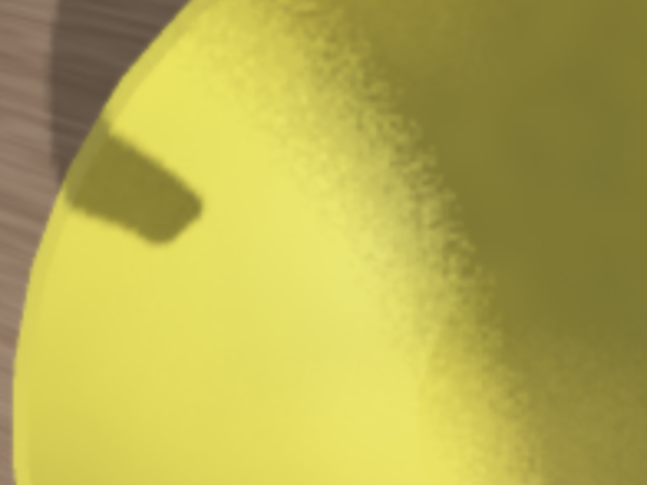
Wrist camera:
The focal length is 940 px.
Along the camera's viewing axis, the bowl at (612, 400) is 16.0 cm out.
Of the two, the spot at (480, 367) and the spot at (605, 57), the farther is the spot at (480, 367).
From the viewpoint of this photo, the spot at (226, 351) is 16.4 cm away.
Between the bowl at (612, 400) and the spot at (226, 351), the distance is 6.9 cm.
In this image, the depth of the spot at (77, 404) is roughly 14.7 cm.
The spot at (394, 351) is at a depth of 17.2 cm.
